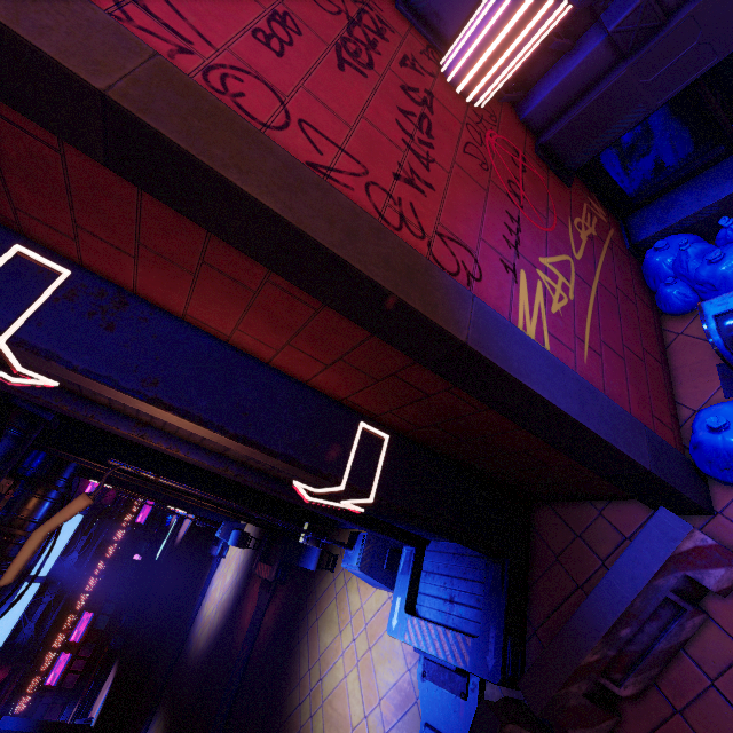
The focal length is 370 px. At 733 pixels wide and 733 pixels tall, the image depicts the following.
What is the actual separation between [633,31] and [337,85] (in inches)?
142

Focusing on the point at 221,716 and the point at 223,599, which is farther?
the point at 223,599

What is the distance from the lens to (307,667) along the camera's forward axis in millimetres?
8641

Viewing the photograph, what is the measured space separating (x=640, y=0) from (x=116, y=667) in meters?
42.7

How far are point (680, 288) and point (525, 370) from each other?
13.0ft

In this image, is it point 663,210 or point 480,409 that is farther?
point 663,210

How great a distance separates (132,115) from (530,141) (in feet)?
16.7

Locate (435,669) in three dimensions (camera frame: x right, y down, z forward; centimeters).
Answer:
(107, 469, 568)

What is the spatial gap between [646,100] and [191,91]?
516 cm

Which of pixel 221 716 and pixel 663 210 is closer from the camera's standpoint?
pixel 663 210

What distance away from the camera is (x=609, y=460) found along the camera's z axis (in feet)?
11.8

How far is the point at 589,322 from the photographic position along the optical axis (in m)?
4.25

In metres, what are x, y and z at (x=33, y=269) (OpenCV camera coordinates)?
(-3.04, -0.88, 3.35)

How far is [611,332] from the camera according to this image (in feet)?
14.7

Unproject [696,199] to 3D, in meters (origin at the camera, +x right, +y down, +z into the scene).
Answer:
(4.74, -2.39, 5.26)

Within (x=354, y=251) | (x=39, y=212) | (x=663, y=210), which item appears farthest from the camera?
(x=663, y=210)

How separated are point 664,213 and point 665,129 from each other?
1.14 metres

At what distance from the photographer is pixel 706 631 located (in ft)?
11.9

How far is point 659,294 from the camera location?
5.37 meters

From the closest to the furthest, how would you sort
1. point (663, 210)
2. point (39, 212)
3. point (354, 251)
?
point (354, 251), point (39, 212), point (663, 210)

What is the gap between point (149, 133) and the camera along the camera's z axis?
1921 millimetres

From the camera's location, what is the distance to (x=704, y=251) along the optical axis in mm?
4875

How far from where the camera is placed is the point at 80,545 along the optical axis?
3019cm
